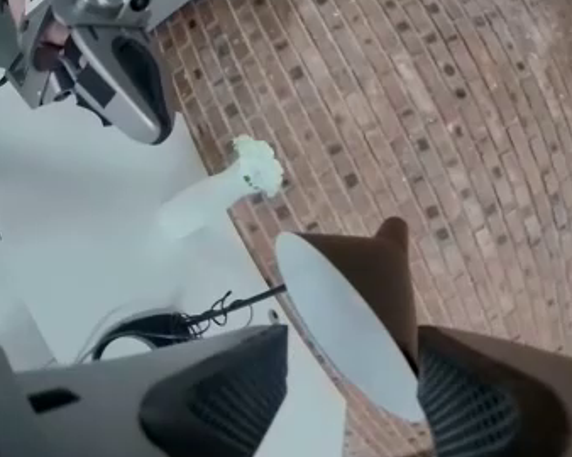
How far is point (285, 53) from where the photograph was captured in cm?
67.1

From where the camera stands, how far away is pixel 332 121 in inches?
26.92

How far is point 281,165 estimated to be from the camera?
29.98 inches

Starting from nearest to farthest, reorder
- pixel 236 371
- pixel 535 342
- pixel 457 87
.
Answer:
pixel 236 371
pixel 457 87
pixel 535 342

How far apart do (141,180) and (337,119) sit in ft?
1.742

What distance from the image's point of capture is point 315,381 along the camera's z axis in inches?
33.30

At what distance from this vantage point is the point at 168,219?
580mm

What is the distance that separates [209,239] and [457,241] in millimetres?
728

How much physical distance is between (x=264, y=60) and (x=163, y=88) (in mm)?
649

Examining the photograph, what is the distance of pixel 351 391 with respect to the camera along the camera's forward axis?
0.927m

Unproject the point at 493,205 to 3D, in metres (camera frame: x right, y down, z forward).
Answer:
(0.616, -0.056, 0.602)

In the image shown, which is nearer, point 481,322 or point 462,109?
point 462,109

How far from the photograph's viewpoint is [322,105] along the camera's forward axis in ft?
2.232

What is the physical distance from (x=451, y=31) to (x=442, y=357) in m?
0.863

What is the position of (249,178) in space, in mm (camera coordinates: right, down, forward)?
(-69, -92, 479)

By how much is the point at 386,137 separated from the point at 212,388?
722 millimetres

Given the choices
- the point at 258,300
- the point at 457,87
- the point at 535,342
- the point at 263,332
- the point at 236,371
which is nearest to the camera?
the point at 236,371

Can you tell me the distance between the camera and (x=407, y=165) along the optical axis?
0.653 metres

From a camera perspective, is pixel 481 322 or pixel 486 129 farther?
pixel 481 322

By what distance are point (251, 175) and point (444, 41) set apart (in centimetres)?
67.0

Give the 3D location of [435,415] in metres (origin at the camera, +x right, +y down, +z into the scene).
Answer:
(0.047, 0.066, 0.068)

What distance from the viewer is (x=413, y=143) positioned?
2.070 ft

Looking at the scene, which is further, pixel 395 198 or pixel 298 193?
pixel 298 193
